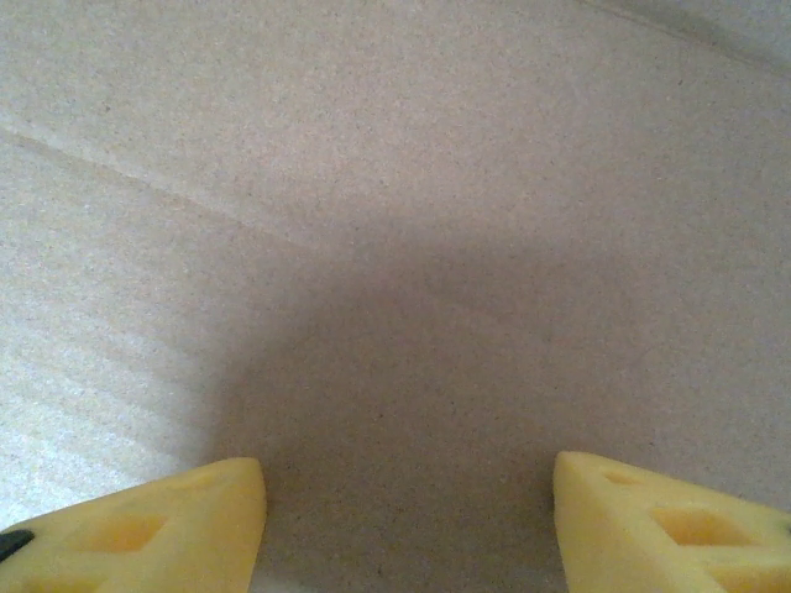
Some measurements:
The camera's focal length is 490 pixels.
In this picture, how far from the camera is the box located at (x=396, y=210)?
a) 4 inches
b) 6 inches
a

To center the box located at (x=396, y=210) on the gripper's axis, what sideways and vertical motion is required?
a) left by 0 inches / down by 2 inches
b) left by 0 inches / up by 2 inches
b

